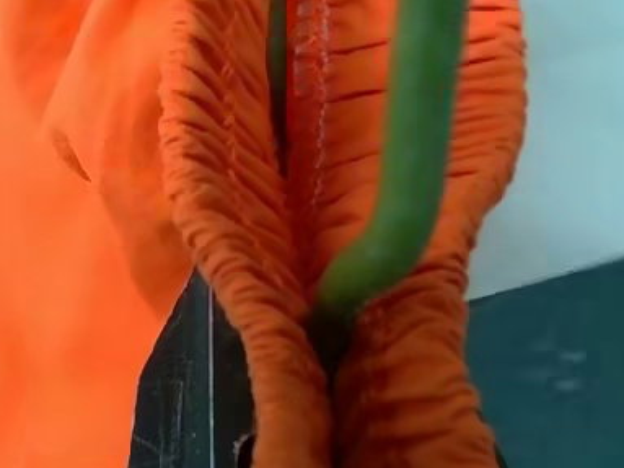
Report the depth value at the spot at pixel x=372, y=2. 8.2 centimetres
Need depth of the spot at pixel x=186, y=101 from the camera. 6.9 centimetres
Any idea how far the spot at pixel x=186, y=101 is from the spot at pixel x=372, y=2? 2.9 centimetres
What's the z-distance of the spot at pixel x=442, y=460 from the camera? 7.1 centimetres
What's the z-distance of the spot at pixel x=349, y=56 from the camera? 8.2 centimetres
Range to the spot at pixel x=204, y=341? 6.7 centimetres
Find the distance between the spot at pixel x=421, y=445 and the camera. 7.0 centimetres
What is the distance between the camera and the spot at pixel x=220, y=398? 6.5 centimetres
